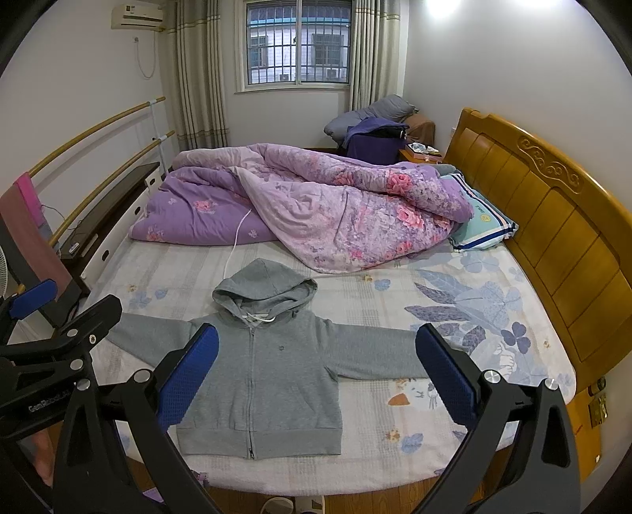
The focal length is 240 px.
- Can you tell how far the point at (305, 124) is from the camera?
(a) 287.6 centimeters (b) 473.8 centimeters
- (a)
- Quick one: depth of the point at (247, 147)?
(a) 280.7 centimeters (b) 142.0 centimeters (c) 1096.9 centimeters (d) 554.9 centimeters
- (b)
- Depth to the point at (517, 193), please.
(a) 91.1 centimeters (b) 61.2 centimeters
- (a)
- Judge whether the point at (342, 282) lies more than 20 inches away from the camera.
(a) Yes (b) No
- (a)
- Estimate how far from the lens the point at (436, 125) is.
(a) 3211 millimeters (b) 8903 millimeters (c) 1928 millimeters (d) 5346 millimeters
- (c)
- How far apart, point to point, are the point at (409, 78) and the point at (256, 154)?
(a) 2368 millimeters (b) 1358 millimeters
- (a)
